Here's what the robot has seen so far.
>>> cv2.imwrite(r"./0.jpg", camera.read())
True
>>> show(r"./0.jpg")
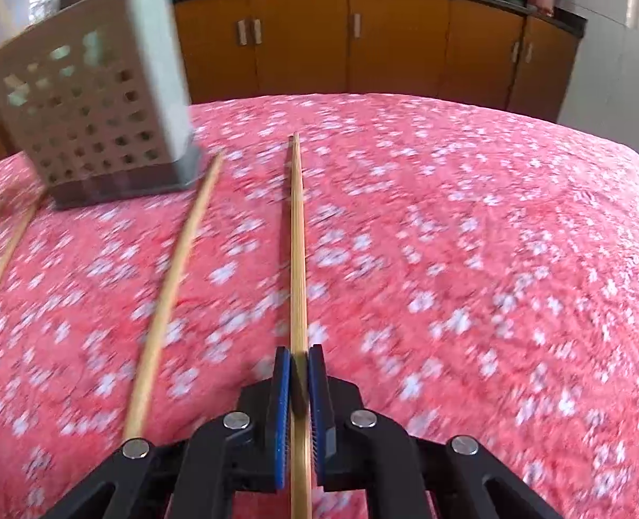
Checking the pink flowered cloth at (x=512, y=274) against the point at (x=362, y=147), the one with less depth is the pink flowered cloth at (x=512, y=274).
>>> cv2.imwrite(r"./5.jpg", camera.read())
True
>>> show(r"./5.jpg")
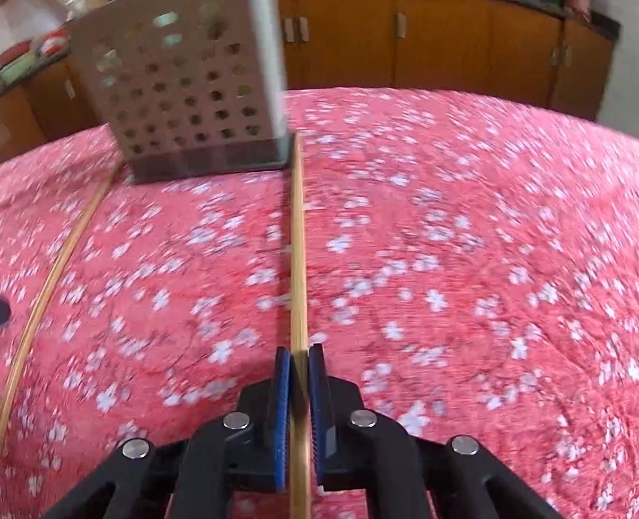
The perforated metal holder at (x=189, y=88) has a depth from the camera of 16.8 cm.
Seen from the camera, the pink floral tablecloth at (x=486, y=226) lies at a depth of 17.1 cm.
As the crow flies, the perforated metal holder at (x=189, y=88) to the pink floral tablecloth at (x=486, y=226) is 19.3 cm.
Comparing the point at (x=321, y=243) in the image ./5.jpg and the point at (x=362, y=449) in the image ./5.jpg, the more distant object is the point at (x=321, y=243) in the image ./5.jpg.
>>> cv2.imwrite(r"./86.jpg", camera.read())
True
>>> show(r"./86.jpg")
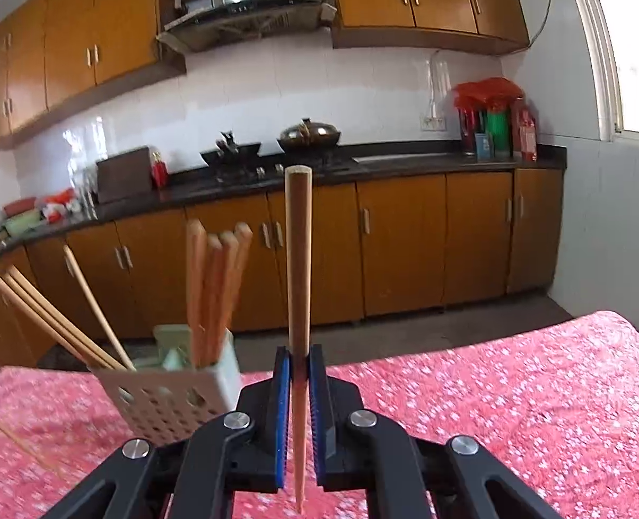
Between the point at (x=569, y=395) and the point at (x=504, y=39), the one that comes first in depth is the point at (x=569, y=395).
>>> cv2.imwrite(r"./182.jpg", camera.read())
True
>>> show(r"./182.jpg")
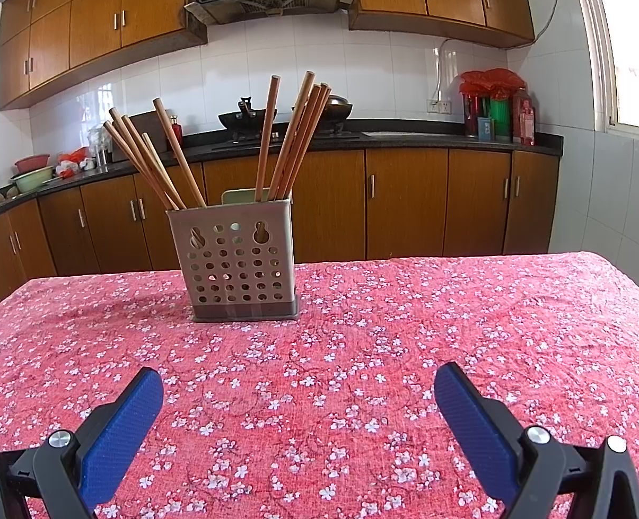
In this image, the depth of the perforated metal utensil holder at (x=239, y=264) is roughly 34.6 cm.
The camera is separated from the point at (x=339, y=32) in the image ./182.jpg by 165.7 cm.
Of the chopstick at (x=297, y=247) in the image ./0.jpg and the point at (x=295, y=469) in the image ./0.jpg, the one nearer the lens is the point at (x=295, y=469) in the image ./0.jpg.
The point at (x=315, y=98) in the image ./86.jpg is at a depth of 172.0 cm.
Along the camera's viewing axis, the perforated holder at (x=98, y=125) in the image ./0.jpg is 15.4 cm out.
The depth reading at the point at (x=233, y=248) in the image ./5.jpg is 16.7 cm.
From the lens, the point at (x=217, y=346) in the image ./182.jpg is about 32.2 cm away.
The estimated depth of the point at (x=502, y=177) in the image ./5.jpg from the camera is 20.2 cm.
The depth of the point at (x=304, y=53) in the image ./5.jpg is 112.3 cm.
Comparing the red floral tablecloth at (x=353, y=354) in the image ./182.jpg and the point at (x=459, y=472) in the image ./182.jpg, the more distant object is the red floral tablecloth at (x=353, y=354) in the image ./182.jpg.
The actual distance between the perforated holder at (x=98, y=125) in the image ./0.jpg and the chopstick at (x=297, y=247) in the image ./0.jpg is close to 14.4 cm.
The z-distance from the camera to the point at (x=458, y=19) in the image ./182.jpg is 132.0 cm.
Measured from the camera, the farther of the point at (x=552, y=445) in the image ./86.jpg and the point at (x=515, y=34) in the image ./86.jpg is the point at (x=515, y=34) in the image ./86.jpg.
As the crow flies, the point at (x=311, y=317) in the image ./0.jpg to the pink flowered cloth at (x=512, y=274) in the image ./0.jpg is 11.1 cm.
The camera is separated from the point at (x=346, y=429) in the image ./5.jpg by 7.4 cm.
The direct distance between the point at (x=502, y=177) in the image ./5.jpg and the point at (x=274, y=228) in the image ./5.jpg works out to 16.2 cm.
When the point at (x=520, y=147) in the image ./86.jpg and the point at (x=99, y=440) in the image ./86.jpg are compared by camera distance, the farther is the point at (x=520, y=147) in the image ./86.jpg.
